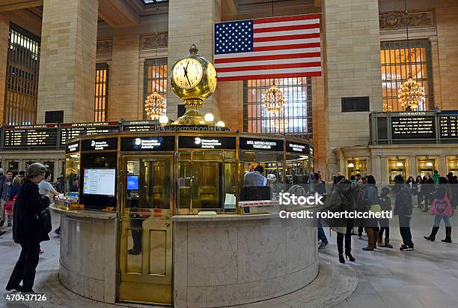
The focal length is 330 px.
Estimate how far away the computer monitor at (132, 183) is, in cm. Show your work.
Edges: (132, 175), (132, 190)
Physical size ≈ 19.4 cm
Apparent size = 190 − 175 = 15 px
Distance = focal length × physical size ÷ apparent size = 330 × 19.4 ÷ 15 = 426.8 cm
